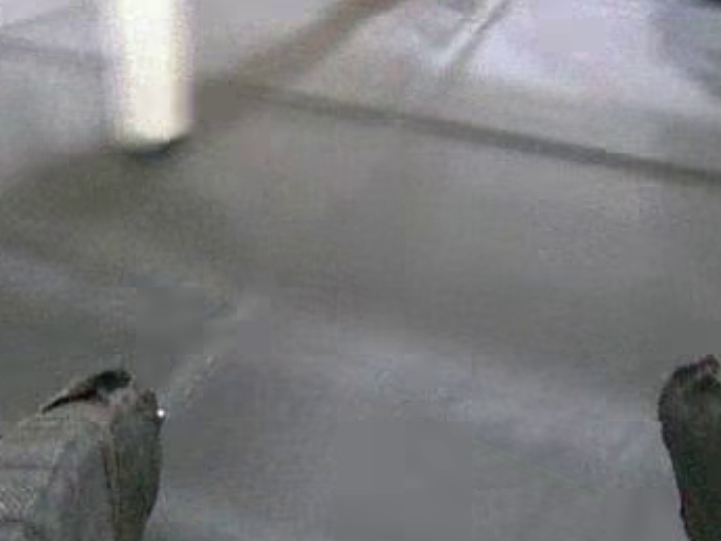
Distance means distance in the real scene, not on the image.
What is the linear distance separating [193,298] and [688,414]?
0.486 feet

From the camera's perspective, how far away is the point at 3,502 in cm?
6.9

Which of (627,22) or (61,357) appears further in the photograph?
(627,22)

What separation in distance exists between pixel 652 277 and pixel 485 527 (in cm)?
12.1

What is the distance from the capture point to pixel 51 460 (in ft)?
0.248

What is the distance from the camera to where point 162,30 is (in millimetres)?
258

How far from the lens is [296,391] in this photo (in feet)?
0.618

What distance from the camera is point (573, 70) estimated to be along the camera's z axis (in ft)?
1.415

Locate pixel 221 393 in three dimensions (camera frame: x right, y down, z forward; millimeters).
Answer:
(-31, 27, 186)

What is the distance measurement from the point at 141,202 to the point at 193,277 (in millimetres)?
47

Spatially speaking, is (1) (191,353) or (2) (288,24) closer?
(1) (191,353)

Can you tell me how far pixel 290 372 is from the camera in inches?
7.66

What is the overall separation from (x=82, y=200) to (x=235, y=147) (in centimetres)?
6.7

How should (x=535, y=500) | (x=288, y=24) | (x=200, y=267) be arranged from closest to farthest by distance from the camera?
(x=535, y=500)
(x=200, y=267)
(x=288, y=24)

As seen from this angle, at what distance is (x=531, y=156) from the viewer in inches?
12.79

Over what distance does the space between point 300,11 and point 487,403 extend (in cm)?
35.6

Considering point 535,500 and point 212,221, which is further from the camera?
point 212,221

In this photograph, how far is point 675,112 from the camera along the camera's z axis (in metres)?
0.384

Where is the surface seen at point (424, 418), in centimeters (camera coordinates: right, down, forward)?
(1.4, 3.2, 18.4)

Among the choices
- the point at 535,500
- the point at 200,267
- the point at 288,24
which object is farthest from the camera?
the point at 288,24

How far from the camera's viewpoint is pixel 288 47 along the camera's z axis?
0.426m

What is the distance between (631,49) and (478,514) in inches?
14.71

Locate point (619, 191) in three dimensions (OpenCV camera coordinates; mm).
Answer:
(91, -27, 304)
